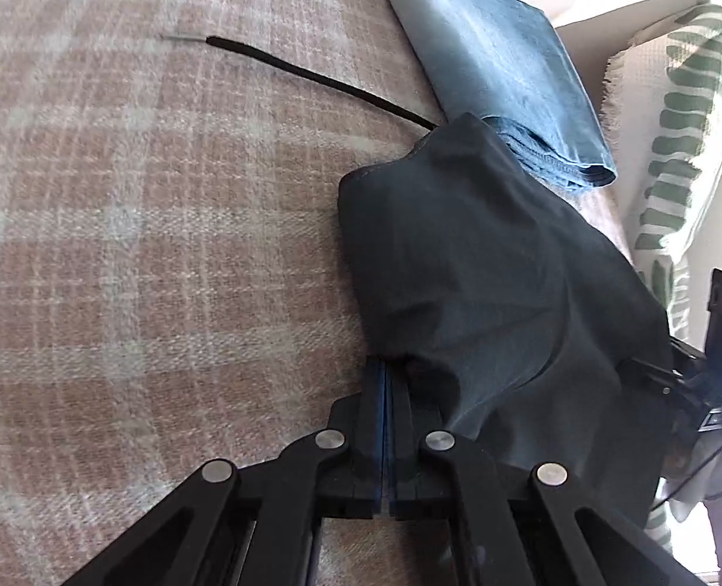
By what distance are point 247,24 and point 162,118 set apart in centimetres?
7.1

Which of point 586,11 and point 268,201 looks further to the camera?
point 586,11

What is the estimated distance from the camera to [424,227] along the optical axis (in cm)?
12.3

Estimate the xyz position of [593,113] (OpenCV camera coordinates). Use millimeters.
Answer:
(245, -189, 290)

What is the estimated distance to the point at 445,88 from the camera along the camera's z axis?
0.617ft

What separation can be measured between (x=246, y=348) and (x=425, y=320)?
0.055 m

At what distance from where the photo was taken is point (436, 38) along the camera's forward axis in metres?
0.188

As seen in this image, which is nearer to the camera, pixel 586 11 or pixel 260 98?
pixel 260 98

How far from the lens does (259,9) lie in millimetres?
131

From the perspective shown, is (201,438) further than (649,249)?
No

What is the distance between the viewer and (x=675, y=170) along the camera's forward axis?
0.392 metres

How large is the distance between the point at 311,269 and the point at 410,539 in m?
0.107

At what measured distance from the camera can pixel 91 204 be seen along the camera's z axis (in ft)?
0.261

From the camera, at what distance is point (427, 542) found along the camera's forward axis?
0.378ft

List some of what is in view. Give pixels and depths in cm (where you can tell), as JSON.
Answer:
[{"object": "green-patterned pillow", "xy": [678, 126]}, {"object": "black drawstring", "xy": [314, 75], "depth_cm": 14.1}]

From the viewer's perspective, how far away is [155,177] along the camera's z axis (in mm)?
93

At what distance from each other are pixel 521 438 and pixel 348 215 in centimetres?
11.0

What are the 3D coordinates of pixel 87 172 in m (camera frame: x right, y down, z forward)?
(-0.081, -0.034, 0.080)
